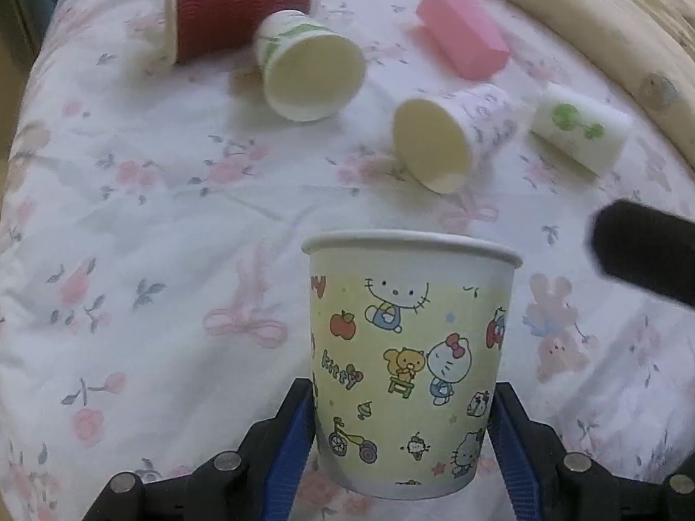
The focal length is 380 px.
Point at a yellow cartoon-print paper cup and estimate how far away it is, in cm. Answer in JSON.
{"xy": [406, 311], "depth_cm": 9.1}
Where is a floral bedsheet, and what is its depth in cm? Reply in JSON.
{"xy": [163, 204], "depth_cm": 19.8}
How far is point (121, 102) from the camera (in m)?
0.203
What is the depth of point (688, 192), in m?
0.344
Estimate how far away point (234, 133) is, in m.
0.226
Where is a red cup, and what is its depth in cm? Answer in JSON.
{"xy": [214, 8], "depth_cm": 19.1}
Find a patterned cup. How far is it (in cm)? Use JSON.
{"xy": [444, 135], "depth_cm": 21.5}
